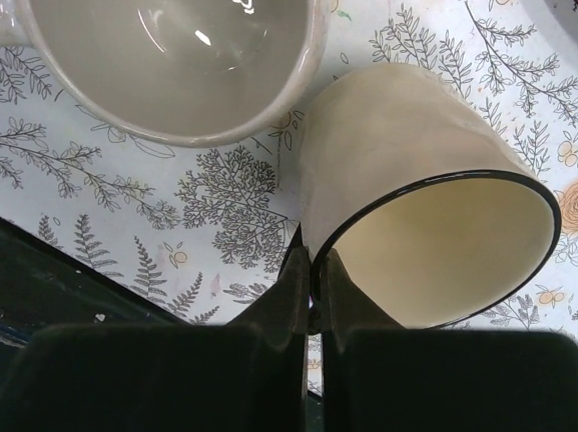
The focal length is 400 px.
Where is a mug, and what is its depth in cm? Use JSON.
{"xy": [190, 53], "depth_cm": 18.7}
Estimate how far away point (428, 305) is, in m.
0.168
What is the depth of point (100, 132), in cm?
19.7
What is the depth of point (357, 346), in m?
0.034
